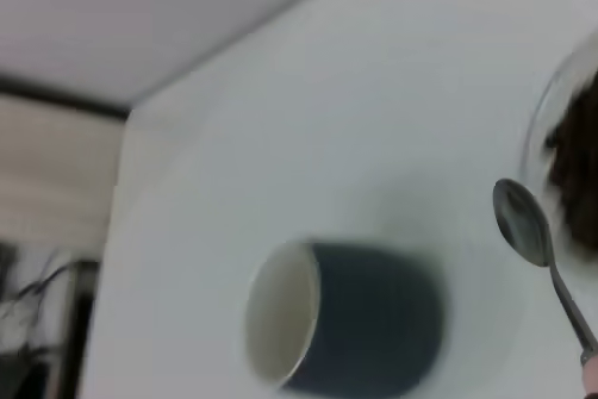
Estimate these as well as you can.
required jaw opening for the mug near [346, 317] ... 11.1 cm.
